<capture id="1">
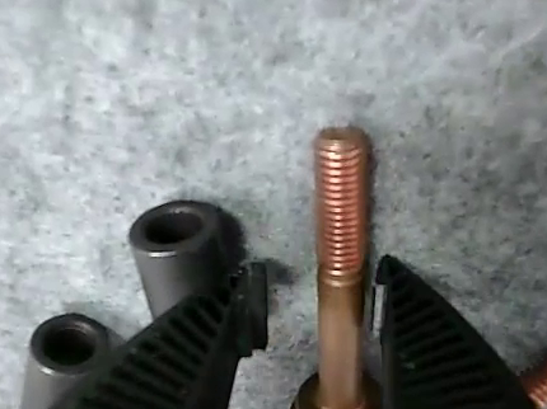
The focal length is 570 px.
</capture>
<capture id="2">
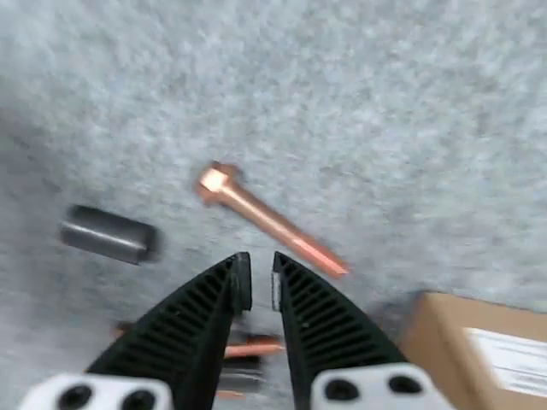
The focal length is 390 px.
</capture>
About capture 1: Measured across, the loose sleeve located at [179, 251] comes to 2.3cm.
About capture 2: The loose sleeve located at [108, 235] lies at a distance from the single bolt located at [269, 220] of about 6.5cm.
